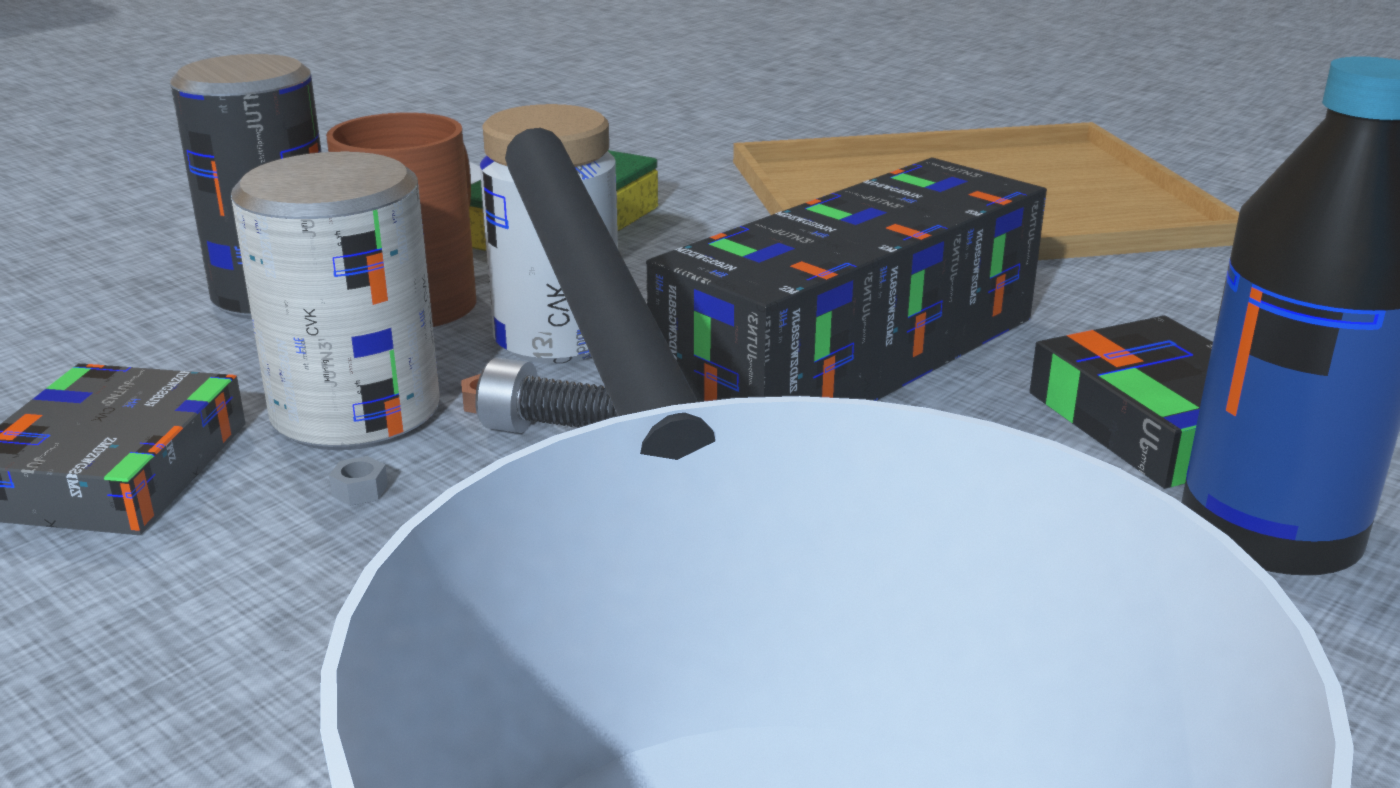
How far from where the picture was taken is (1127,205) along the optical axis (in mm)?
828

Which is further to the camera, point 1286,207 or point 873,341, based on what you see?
point 873,341

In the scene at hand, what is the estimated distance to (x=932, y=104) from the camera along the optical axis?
1044mm

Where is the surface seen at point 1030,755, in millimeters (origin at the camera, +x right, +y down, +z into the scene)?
(93, 102, 374)

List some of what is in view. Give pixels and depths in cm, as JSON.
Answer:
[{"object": "bottle", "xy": [1310, 342], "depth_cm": 44.5}, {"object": "can", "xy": [338, 297], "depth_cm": 52.7}]

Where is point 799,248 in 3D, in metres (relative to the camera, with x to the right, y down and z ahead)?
(0.043, -0.063, 0.576)

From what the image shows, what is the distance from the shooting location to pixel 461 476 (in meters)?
0.55

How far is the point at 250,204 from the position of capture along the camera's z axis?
518 millimetres

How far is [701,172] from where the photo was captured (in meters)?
0.89

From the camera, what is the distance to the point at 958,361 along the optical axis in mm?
640

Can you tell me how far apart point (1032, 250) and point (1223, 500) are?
0.674ft

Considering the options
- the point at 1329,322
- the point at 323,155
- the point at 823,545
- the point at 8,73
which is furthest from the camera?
the point at 8,73

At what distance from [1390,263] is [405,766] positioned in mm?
339

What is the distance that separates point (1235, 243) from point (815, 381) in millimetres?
176

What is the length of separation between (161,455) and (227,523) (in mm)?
37

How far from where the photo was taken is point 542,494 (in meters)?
0.34

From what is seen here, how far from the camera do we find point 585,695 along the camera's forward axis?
377mm

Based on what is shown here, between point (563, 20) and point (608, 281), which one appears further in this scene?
point (563, 20)
